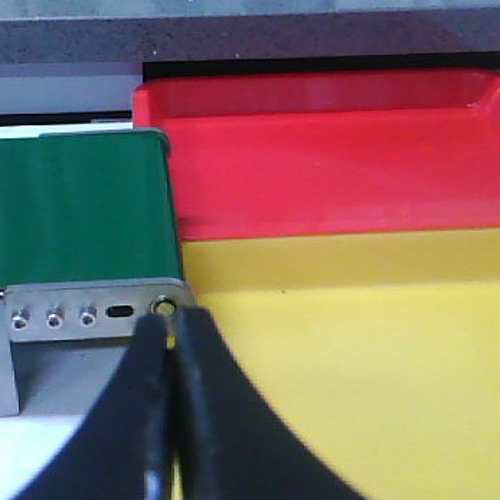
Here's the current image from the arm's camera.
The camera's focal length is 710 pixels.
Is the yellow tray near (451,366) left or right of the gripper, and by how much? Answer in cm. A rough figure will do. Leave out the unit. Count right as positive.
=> 13
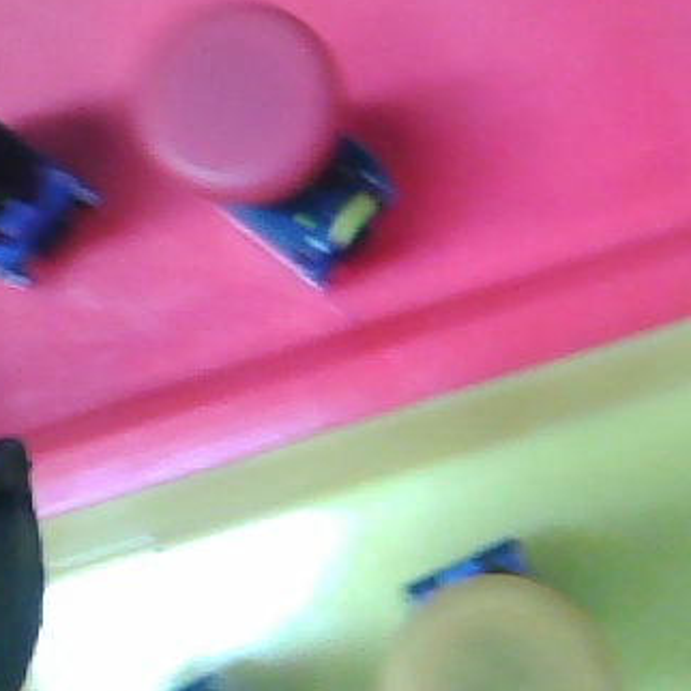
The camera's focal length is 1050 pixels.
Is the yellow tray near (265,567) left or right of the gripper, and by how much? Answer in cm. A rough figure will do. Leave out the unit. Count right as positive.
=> -3
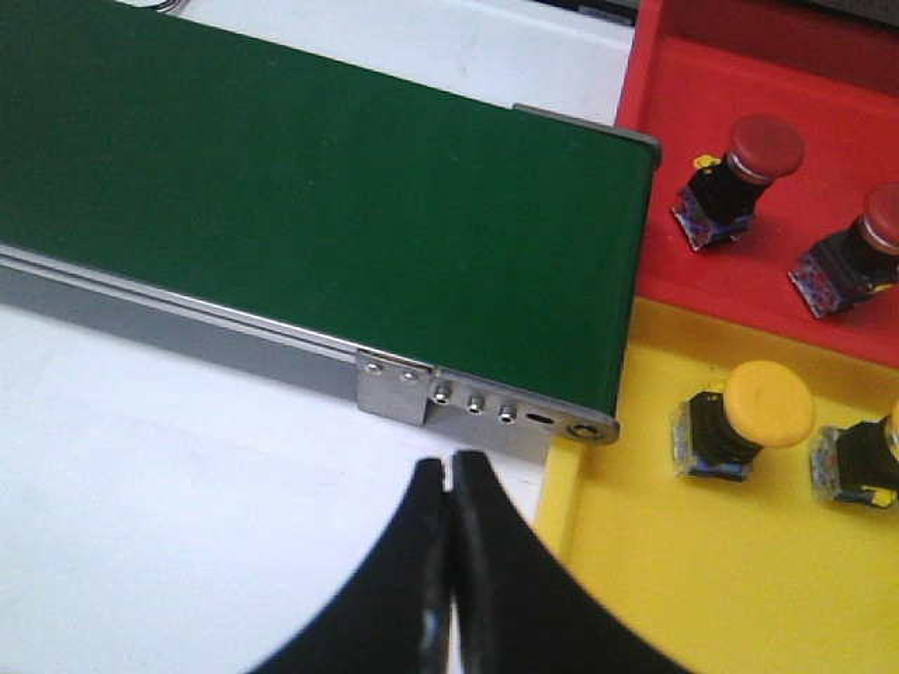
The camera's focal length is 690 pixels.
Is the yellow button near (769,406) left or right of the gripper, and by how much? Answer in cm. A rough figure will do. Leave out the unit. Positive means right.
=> 13
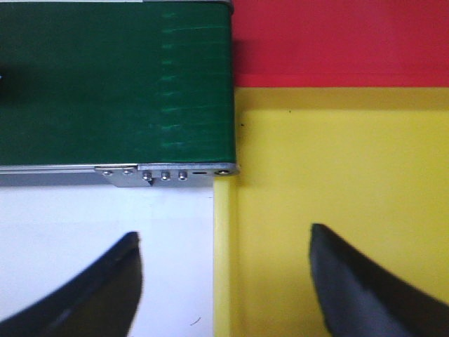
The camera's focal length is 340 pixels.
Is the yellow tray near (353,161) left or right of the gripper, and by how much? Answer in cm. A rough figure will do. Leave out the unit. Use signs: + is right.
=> 13
